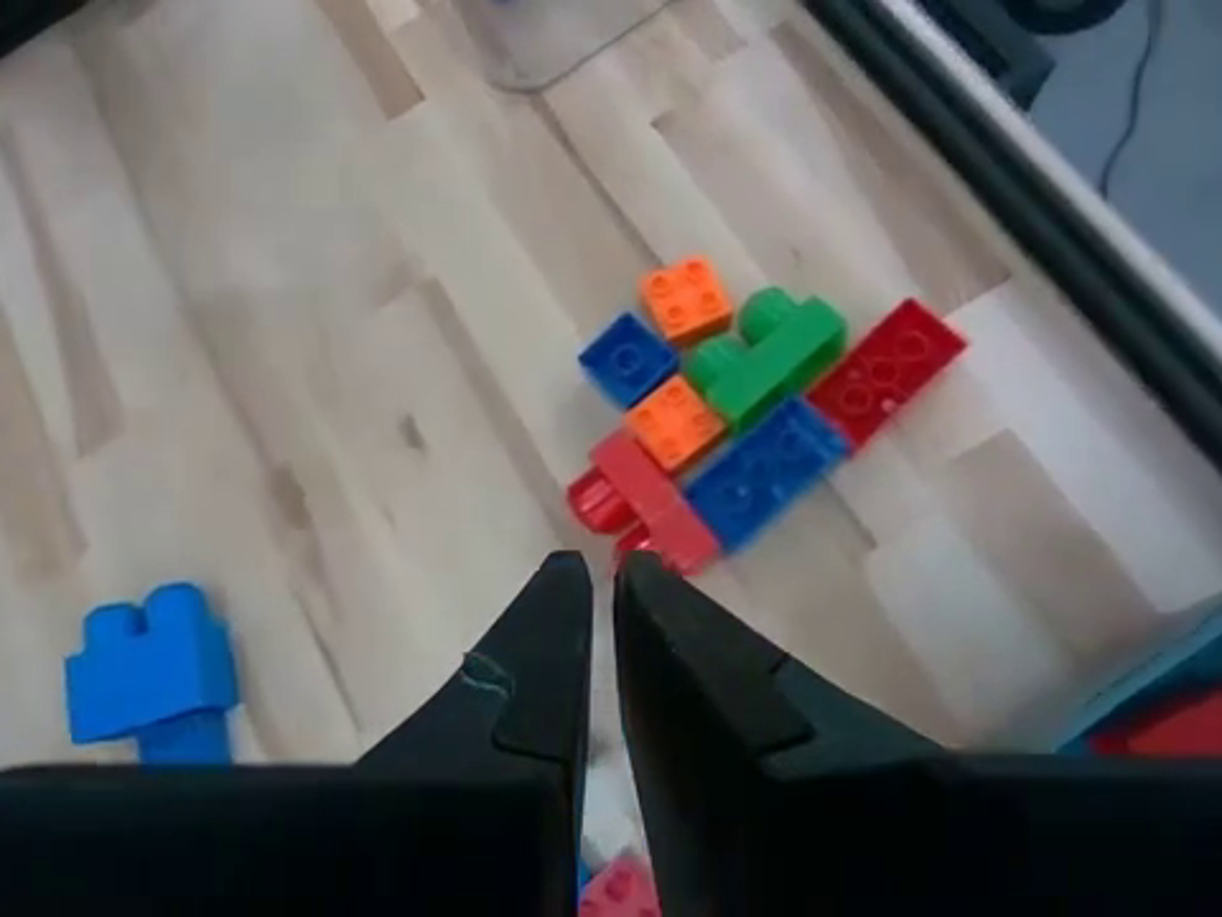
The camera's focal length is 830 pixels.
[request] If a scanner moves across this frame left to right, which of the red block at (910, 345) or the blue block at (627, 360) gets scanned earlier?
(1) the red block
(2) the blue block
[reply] 2
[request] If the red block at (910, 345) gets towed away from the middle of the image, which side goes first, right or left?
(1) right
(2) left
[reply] 1
